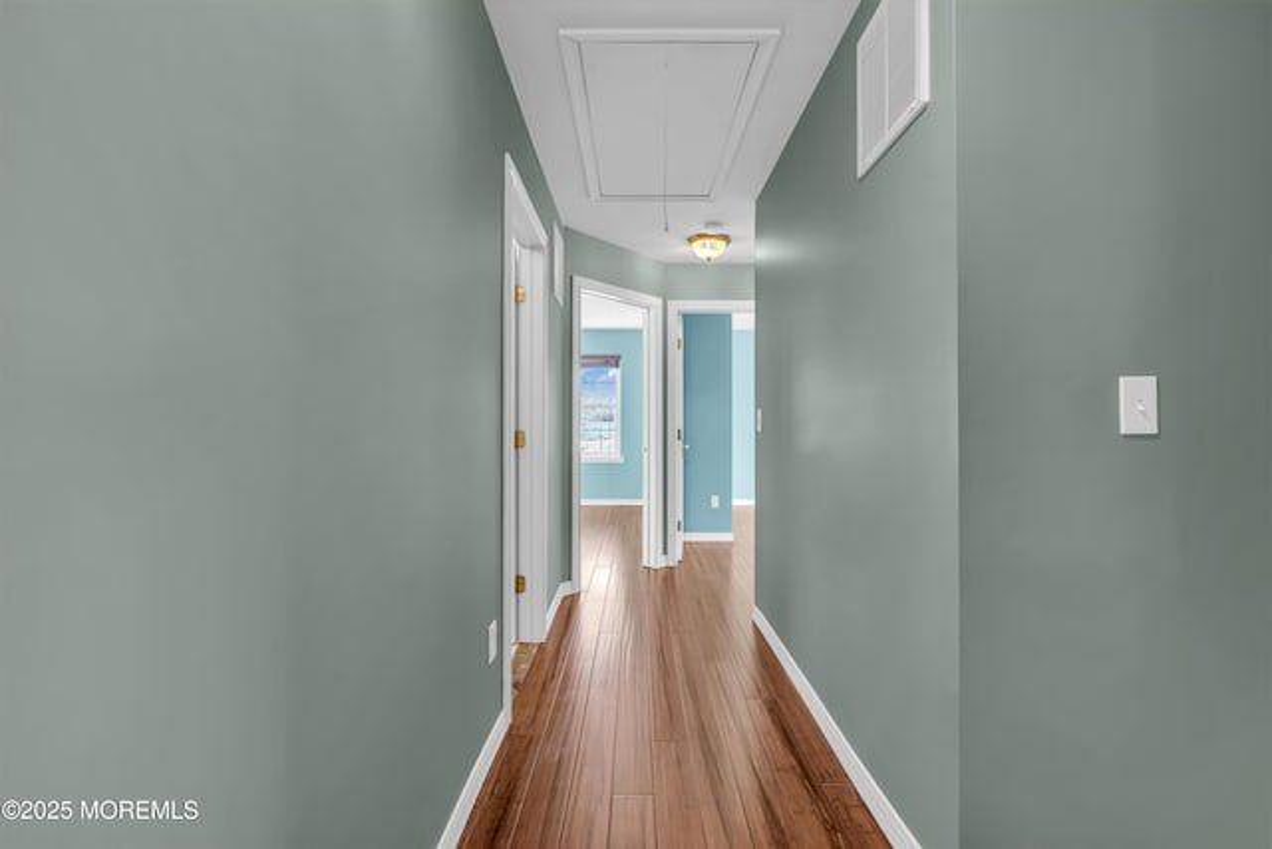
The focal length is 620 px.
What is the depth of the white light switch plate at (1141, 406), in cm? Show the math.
Opposite edges: (1138, 375), (1139, 436)
Physical size ≈ 14.0 cm
Size in the image = sqrt((1139 - 1138)^2 + (436 - 375)^2) = 61 px
Depth = focal length * physical size / size in the image = 620 * 14.0 / 61 = 142.3 cm
